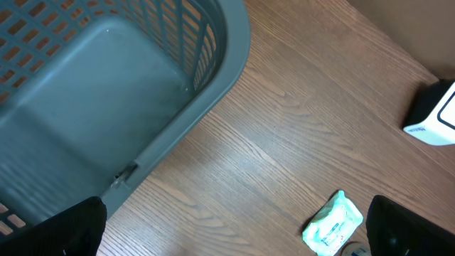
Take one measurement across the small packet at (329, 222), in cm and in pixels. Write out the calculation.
Real size ≈ 7.3 cm
Endpoints: (318, 212), (347, 238)
Apparent size = √((347 − 318)² + (238 − 212)²) = 39 px
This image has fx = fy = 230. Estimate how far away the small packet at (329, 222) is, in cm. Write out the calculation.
Distance = focal length × real size / apparent size = 230 × 7.3 / 39 = 43.1 cm
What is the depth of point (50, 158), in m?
0.412
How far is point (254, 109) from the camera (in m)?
0.469
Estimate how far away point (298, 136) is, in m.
0.477
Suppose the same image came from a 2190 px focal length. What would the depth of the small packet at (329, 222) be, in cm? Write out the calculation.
Distance = focal length × real size / apparent size = 2190 × 7.3 / 39 = 409.9 cm
